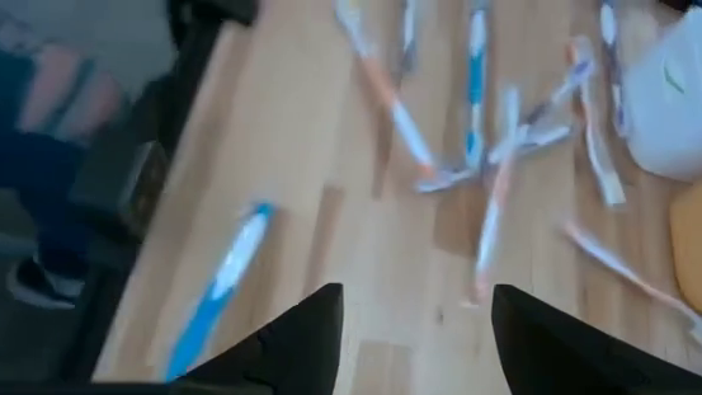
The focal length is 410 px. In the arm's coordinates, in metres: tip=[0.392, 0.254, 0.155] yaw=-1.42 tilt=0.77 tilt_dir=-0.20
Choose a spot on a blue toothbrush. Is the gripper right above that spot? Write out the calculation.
Blue toothbrush: pixel (221, 286)
Where the gripper would land: (313, 346)
Gap right in the image ≈ -0.058 m
Gap up in the image ≈ 0.031 m
Image right, in the arm's axes = (cos(yaw), sin(yaw)) = (cos(-1.42), sin(-1.42)) = (0.150, -0.989)
Image up, in the arm's axes = (-sin(yaw), cos(yaw)) = (0.989, 0.150)
Move = gap right × image right + gap up × image up = -0.058 × (0.150, -0.989) + 0.031 × (0.989, 0.150) = (0.022, 0.062) m
Goal = tip + move = (0.392, 0.254) + (0.022, 0.062) = (0.414, 0.316) m
Length of the move = √(0.022² + 0.062²) = 0.066 m
Lined up (within 0.02 m)? 0.066 ≥ 0.02, so no
